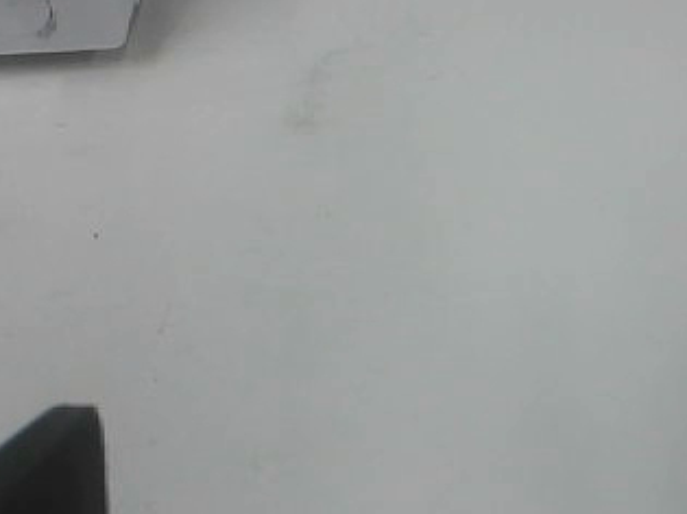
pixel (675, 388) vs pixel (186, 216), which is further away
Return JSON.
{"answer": "pixel (186, 216)"}

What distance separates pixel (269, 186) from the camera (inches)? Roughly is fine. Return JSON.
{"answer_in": 19}

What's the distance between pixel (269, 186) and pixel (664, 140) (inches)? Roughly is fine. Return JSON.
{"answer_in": 7}

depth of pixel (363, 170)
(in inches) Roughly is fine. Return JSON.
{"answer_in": 19}

